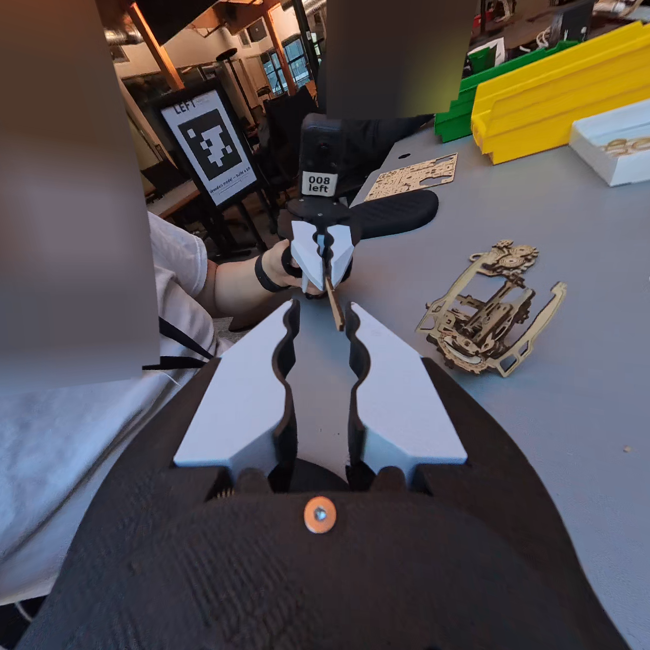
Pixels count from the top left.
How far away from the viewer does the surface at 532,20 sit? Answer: About 1.777 metres.
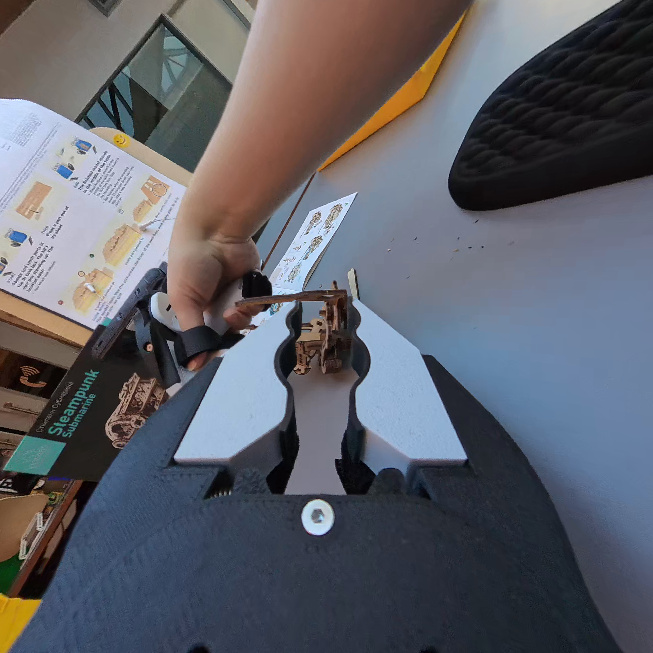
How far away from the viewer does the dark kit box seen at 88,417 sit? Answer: About 0.352 metres.
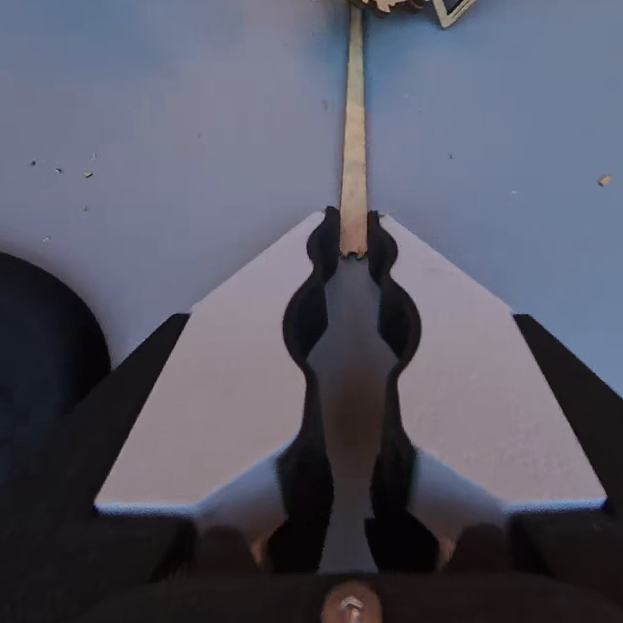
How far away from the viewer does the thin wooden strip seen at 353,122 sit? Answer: About 0.155 metres.
